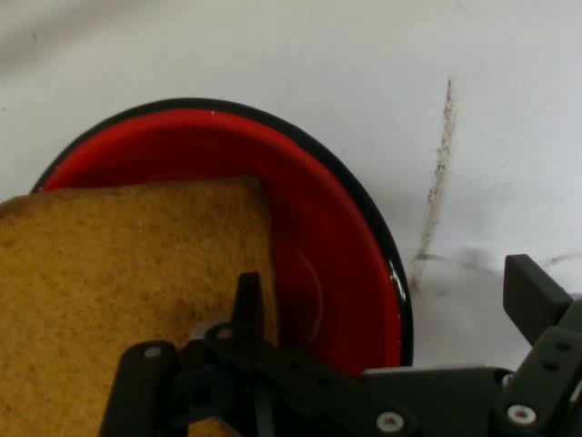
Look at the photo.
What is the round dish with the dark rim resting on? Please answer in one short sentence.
The dish is resting on a white surface.
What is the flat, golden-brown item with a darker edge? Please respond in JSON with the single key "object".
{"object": "slice of bread"}
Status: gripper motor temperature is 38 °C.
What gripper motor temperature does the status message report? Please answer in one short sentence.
The reported gripper motor temperature is 38 °C.
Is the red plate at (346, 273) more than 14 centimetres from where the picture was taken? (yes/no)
yes
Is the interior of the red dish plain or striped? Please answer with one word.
Plain
